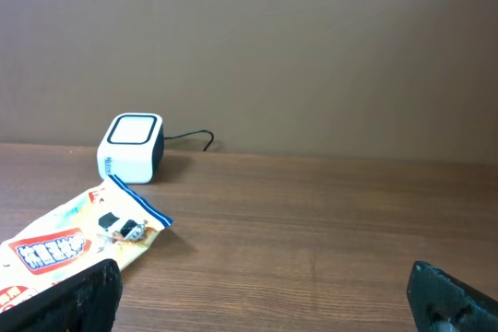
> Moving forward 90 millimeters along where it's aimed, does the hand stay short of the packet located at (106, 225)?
Yes.
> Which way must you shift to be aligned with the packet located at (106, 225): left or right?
Left.
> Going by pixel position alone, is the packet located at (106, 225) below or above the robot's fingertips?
Above.
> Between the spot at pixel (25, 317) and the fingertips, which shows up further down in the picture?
The spot at pixel (25, 317).
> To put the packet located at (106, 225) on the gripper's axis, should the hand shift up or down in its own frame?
Down.
